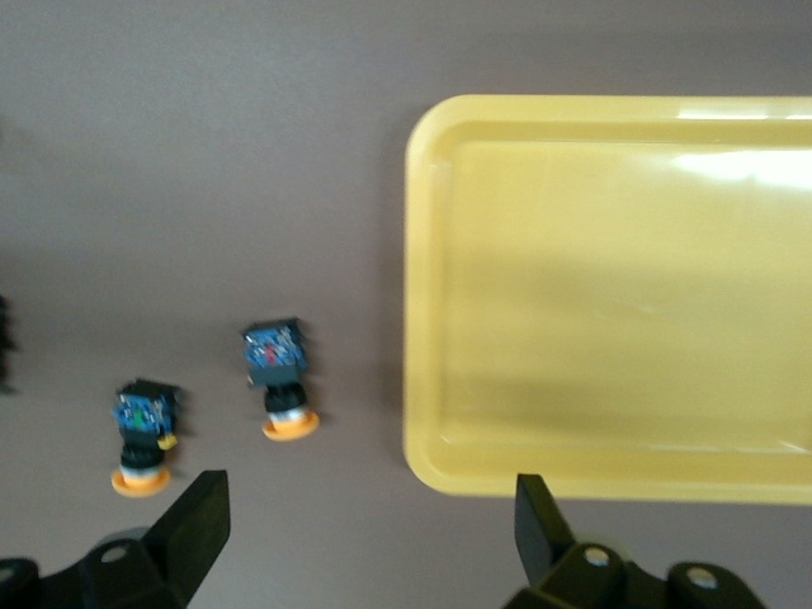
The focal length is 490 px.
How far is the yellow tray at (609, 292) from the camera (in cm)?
32.4
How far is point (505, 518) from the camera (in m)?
0.38
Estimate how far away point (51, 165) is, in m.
0.33
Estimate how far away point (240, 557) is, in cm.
40.6
